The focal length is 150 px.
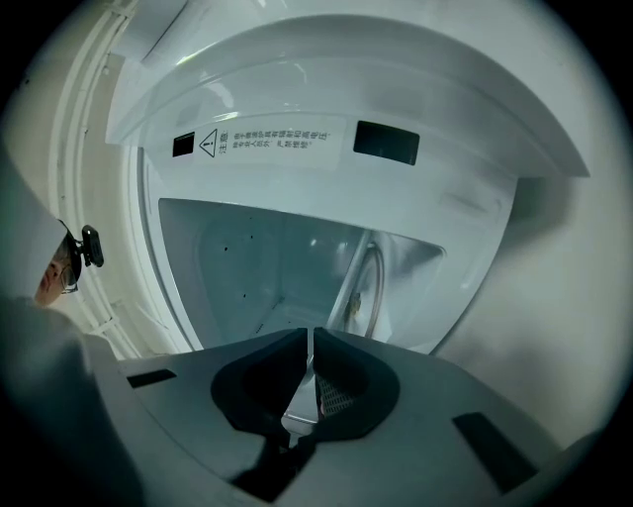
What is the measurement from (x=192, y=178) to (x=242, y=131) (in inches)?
1.49

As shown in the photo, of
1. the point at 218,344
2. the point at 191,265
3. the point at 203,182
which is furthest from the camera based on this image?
the point at 218,344

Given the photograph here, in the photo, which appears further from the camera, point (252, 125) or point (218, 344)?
point (218, 344)

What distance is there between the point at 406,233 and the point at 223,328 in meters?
0.25

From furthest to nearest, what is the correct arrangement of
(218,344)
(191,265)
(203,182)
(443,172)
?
(218,344)
(191,265)
(203,182)
(443,172)

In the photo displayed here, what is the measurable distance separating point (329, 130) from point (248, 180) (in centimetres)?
3.6

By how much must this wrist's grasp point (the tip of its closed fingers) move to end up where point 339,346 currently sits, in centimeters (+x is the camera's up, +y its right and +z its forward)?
(0.1, 2.1, -3.0)

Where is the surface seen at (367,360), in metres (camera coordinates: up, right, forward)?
(-0.053, 0.026, 0.062)

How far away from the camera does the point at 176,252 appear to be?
104 mm

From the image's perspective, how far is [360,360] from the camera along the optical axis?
0.06 metres

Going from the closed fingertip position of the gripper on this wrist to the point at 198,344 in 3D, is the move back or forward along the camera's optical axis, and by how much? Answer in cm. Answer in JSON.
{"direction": "forward", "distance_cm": 4.1}

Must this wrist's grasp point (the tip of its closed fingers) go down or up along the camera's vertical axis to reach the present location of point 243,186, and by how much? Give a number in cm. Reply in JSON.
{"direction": "up", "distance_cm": 8.1}

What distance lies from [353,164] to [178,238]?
14.5cm

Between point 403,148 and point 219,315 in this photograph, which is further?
point 219,315

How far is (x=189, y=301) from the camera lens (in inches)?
4.91

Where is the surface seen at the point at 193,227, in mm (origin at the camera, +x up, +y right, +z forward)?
(25, -114, 118)

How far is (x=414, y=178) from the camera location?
0.04 meters

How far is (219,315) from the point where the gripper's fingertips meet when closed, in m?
0.15

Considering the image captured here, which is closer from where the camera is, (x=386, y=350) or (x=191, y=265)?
(x=386, y=350)

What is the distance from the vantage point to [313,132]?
43 mm

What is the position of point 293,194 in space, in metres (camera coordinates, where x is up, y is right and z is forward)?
(0.022, -0.008, 0.053)

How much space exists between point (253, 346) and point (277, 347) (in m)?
0.01

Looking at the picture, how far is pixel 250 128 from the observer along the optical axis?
46mm

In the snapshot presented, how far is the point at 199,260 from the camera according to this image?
134 mm

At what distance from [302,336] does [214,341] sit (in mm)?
164

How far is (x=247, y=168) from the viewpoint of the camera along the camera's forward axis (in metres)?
0.05

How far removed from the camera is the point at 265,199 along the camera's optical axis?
5.6 centimetres
